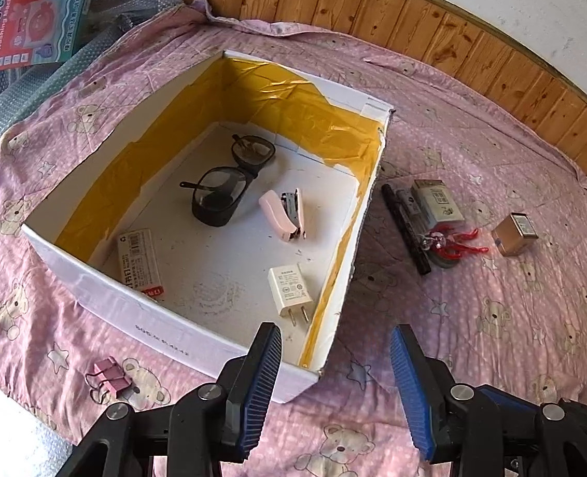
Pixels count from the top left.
Operator: Which of the spot at column 570, row 126 and the spot at column 535, row 378 is the camera farther from?
Robot: That's the spot at column 570, row 126.
Operator: Which of the spot at column 288, row 10 and the spot at column 515, row 330 is the camera farther from?
Robot: That's the spot at column 288, row 10.
Operator: Which of the spot at column 385, row 417 and the spot at column 307, row 81 is the camera farther from?
Robot: That's the spot at column 307, row 81.
Operator: In this image, is the spot at column 508, row 247 over 910 mm away from the camera? Answer yes or no.
Robot: No
Operator: Give me the direct distance from the spot at column 570, row 126 to the spot at column 515, row 330. In millimeters, please.
Robot: 684 mm or so.
